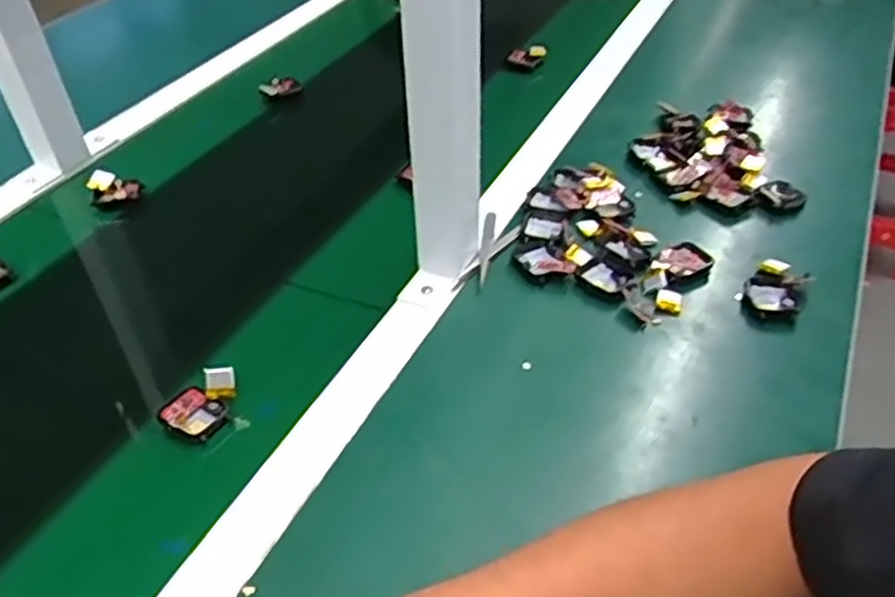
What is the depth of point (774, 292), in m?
0.600
